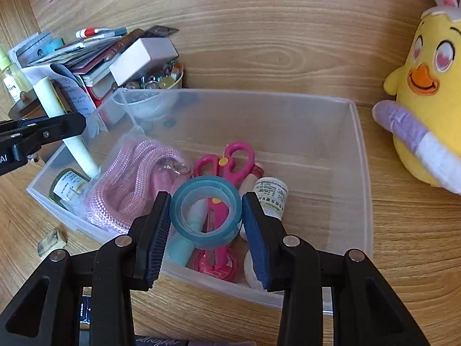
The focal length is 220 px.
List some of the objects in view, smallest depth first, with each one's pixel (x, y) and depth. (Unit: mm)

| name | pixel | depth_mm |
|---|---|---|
| pink braided rope | [121, 195] | 162 |
| clear plastic bin | [314, 145] | 204 |
| pink scissors | [223, 166] | 213 |
| white box | [145, 55] | 261 |
| white box | [26, 52] | 308 |

